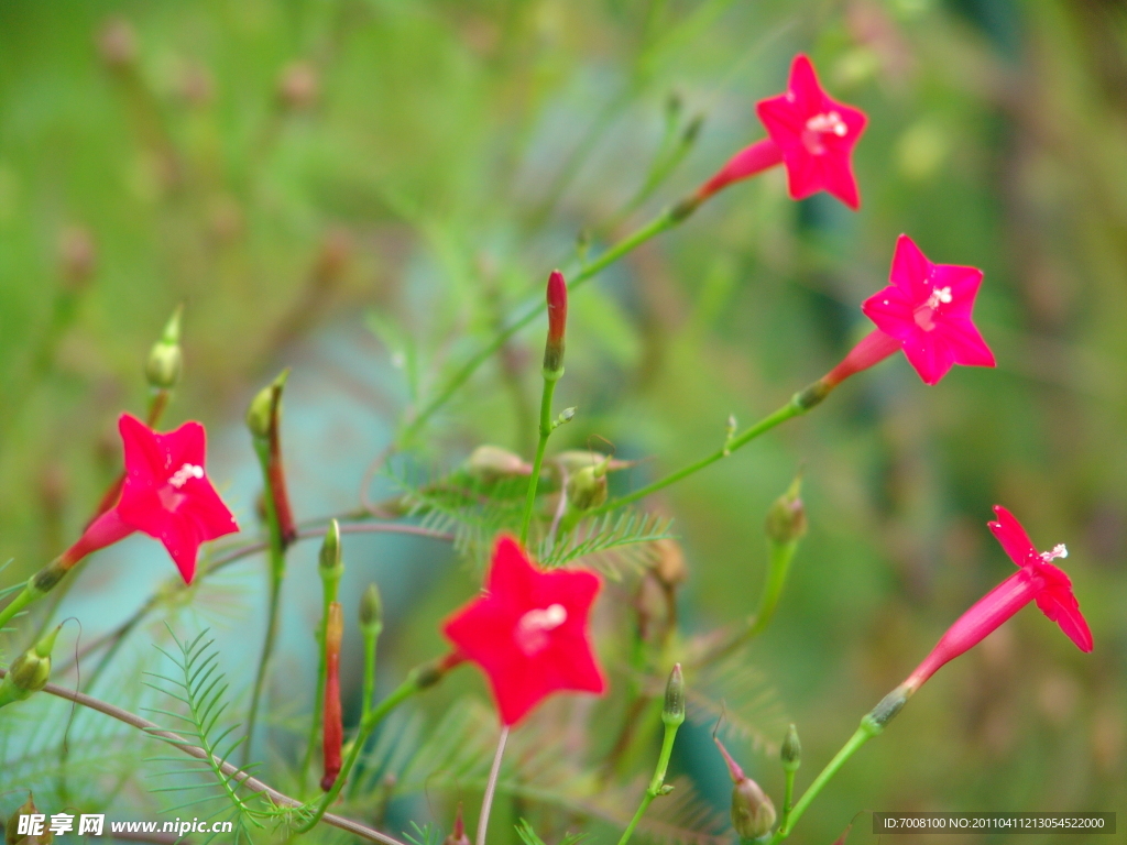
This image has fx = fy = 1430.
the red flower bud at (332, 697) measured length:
2.5 centimeters
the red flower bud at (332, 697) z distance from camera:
18.8 centimeters
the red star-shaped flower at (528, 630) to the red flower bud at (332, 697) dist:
4.4 centimeters
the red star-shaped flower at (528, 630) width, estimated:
1.8 centimeters
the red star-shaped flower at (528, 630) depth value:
15.6 centimeters
